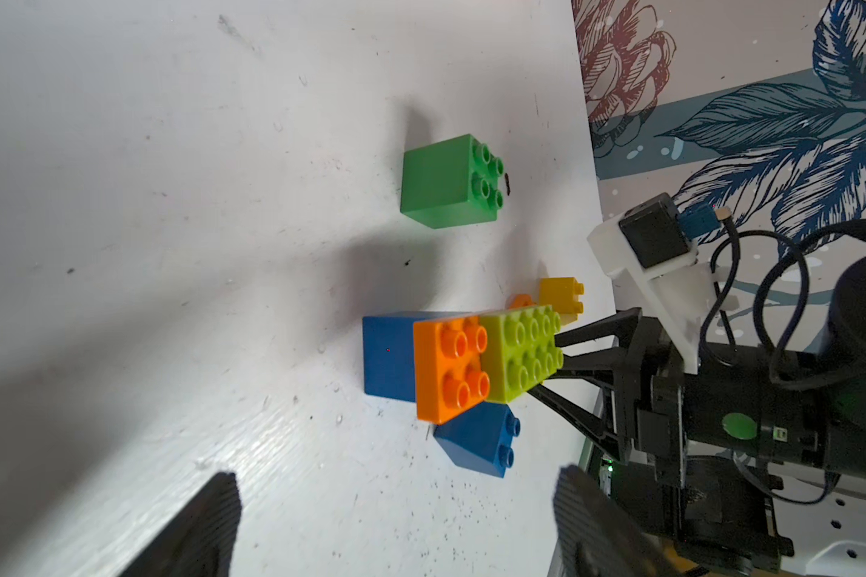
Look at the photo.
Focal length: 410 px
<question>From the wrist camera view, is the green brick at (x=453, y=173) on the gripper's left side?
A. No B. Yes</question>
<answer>A</answer>
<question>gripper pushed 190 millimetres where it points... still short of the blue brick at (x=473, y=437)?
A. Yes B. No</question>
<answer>B</answer>
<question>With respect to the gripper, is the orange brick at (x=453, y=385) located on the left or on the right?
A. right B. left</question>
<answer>A</answer>
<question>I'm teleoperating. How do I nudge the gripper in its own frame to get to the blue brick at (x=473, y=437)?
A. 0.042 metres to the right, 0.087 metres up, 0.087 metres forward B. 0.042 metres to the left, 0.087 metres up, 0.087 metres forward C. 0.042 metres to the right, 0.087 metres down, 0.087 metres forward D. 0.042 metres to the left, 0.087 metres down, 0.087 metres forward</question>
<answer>C</answer>
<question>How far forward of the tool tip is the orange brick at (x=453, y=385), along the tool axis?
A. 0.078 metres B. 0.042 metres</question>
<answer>B</answer>
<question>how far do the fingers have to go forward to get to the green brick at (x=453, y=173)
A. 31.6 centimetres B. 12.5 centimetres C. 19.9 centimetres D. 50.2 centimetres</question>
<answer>B</answer>
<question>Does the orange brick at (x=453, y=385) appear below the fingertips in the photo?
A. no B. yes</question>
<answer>A</answer>
